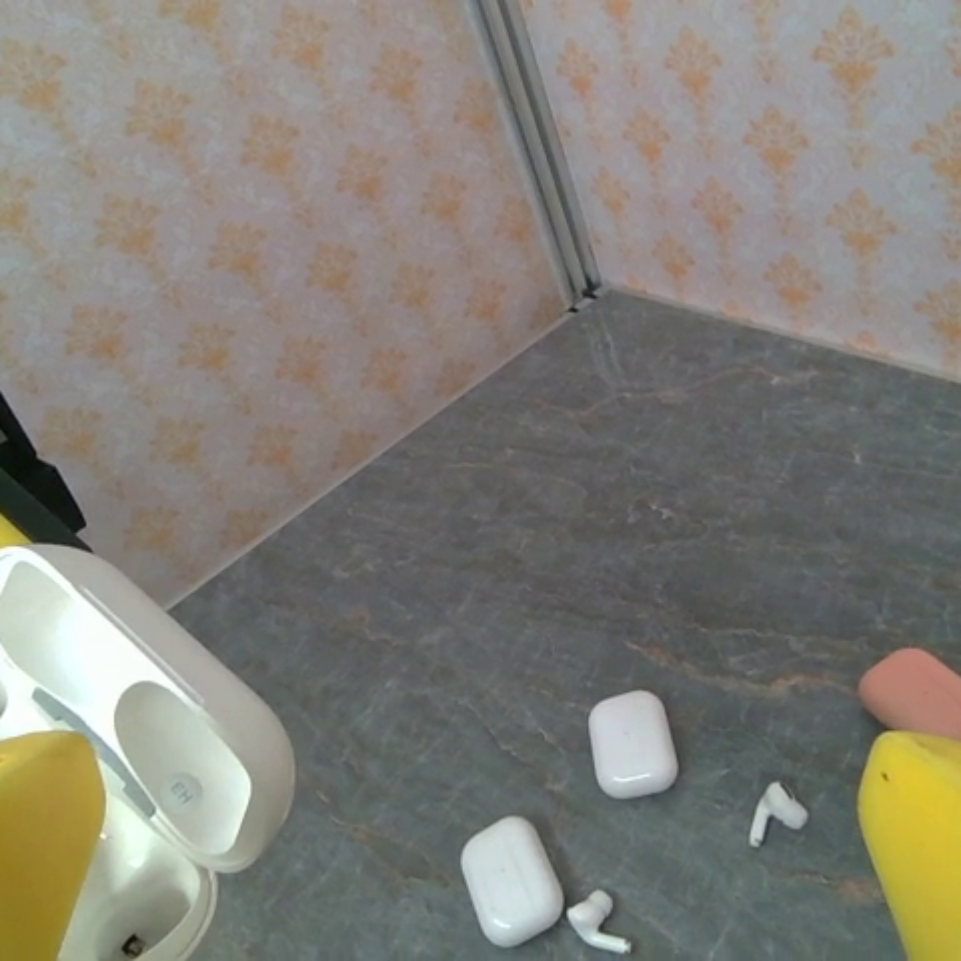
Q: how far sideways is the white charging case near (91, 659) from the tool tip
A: Should be 5.5 cm left.
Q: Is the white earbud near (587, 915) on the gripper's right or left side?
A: Easy: right.
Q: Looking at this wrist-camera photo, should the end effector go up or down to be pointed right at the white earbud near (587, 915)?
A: Go down to aim at the white earbud near (587, 915).
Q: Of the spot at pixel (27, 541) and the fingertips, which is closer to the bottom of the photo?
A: The fingertips are closer to the bottom edge than the spot at pixel (27, 541).
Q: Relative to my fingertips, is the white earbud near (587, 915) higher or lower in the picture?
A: The white earbud near (587, 915) is lower in the picture.
